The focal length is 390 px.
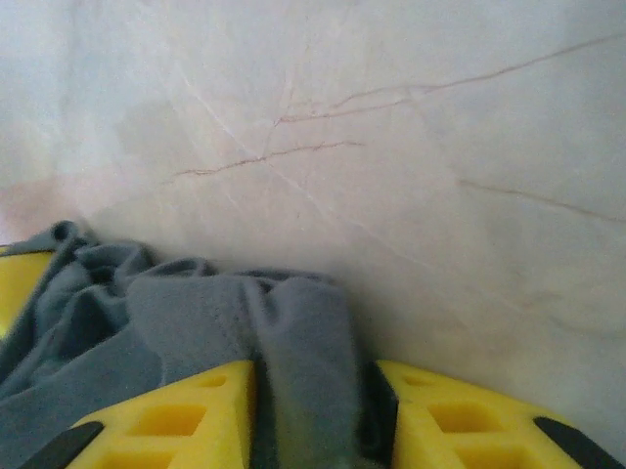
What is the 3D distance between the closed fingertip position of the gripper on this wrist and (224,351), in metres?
0.023

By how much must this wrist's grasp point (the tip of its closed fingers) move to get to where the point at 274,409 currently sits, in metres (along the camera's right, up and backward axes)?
(-0.009, -0.002, 0.012)

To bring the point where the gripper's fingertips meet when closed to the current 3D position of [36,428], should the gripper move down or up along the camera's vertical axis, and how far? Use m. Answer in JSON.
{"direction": "down", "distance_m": 0.024}

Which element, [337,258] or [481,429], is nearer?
[481,429]

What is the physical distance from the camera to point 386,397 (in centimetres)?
7.3

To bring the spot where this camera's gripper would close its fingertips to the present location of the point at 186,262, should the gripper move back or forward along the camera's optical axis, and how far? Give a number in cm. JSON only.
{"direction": "forward", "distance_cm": 2.9}

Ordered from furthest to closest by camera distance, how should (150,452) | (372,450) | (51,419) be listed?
(51,419) > (372,450) > (150,452)

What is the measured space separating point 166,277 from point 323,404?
5.9 centimetres

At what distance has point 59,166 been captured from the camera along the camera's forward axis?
16.9cm

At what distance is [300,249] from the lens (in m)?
0.093

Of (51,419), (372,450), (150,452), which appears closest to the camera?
(150,452)

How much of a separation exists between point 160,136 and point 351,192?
66mm

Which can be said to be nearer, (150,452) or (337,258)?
(150,452)

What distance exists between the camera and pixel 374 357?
90 millimetres

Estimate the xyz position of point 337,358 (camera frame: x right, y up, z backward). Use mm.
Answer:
(6, -25, -80)

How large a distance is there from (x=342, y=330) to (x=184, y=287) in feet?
0.149

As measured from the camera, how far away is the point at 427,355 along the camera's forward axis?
80mm

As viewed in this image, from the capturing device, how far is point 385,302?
0.270ft

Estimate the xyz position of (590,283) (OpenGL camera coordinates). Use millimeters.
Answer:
(42, -7, -57)

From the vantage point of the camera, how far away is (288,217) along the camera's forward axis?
9.2 cm

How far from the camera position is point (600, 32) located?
0.047 metres

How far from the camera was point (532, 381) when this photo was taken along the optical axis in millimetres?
68

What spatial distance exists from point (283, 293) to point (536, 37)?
6.5cm

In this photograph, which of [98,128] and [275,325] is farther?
[98,128]

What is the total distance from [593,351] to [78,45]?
0.157 m

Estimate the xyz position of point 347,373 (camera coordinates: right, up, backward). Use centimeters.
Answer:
(0.8, -2.9, -7.9)

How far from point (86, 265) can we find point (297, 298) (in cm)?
11.6
